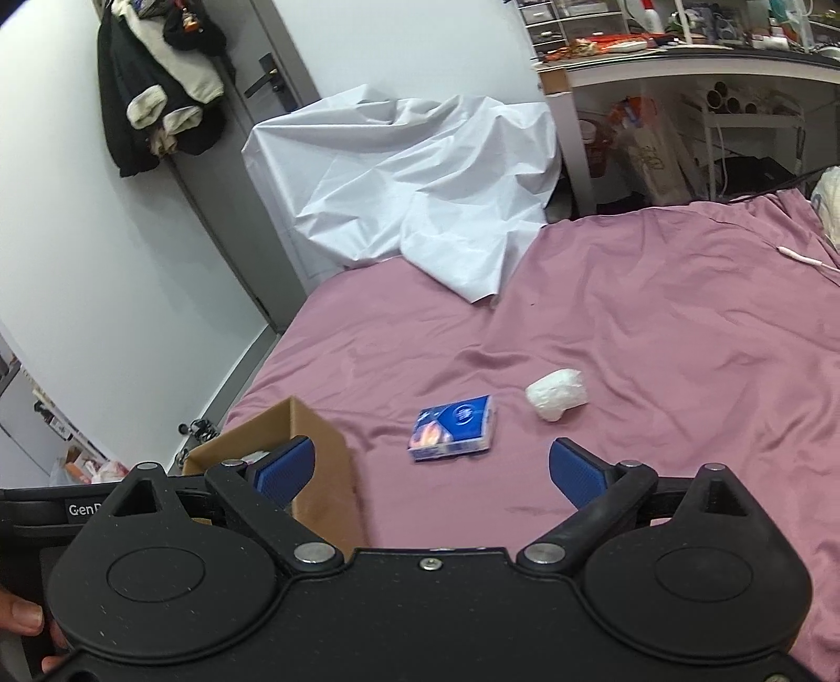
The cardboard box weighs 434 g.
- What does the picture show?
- A gripper's two blue-padded jaws face a blue packet and a crumpled white wad on a pinkish-purple cloth, with a cardboard box to the left.
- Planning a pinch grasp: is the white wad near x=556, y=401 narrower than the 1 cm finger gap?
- no
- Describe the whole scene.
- A black gripper with blue pads is in the foreground, over a pinkish-purple cloth holding a blue packet and a white wad, with an open cardboard box at the left. Behind are a white sheet, a grey door with clothes hanging by it, and a cluttered desk at the upper right.
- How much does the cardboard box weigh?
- 434 g
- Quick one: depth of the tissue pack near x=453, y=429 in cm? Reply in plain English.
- Approximately 32.2 cm.
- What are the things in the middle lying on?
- A pinkish-purple cloth.
